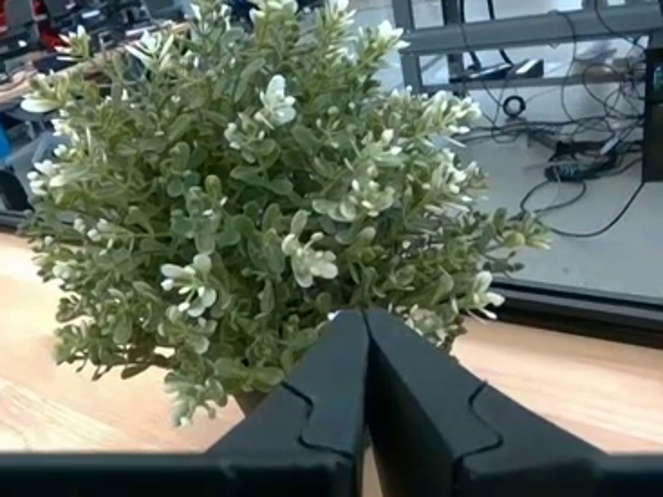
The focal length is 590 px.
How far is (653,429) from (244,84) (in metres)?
0.240

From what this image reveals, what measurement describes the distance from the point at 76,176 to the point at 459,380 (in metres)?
0.156

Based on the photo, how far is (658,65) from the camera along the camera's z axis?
1.939 meters

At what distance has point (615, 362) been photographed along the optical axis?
317 millimetres

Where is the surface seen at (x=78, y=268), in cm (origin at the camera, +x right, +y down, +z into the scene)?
(-8.4, 0.7, 19.0)

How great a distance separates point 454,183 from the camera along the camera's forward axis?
197 mm

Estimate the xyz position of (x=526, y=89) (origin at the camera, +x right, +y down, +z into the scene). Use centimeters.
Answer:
(99.9, -82.1, 302.9)

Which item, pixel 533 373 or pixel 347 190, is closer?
pixel 347 190

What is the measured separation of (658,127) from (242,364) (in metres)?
2.218

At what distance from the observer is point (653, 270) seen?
5.558 feet

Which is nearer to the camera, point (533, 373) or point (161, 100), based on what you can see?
point (161, 100)

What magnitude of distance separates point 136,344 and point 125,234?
0.125ft

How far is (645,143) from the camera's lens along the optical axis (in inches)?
82.00

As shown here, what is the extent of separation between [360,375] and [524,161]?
8.197ft

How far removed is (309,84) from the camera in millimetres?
188

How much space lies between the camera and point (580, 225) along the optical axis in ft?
6.373

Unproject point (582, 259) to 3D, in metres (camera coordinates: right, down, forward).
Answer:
(0.749, 0.031, 1.785)

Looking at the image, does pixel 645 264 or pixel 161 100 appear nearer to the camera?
pixel 161 100

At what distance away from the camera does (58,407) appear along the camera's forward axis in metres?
0.365

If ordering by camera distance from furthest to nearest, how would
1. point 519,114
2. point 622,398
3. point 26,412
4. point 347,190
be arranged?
point 519,114 > point 26,412 > point 622,398 > point 347,190

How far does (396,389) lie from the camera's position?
0.080 m

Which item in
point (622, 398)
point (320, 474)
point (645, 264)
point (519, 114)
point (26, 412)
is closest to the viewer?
point (320, 474)
